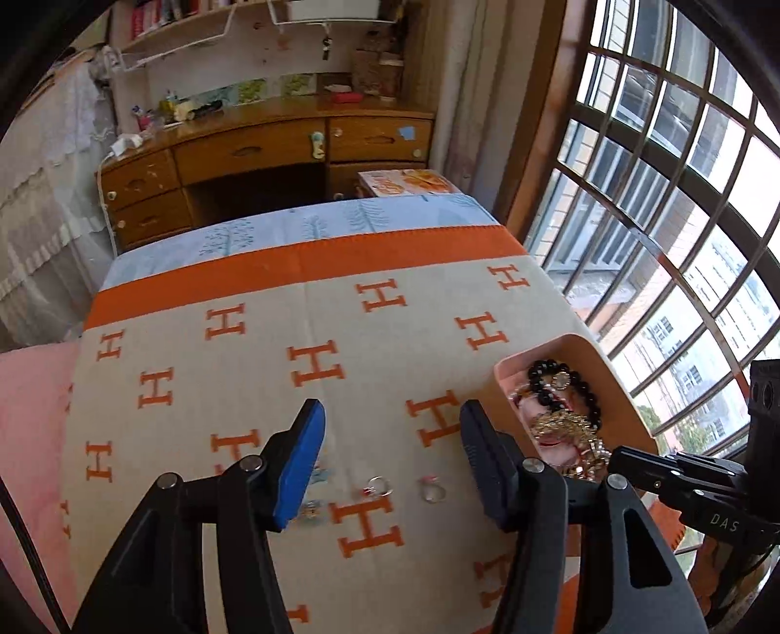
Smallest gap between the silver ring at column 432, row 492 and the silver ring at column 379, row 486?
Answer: Roughly 23 millimeters.
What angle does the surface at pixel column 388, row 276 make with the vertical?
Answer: Roughly 90 degrees.
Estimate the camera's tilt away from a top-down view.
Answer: Roughly 41 degrees.
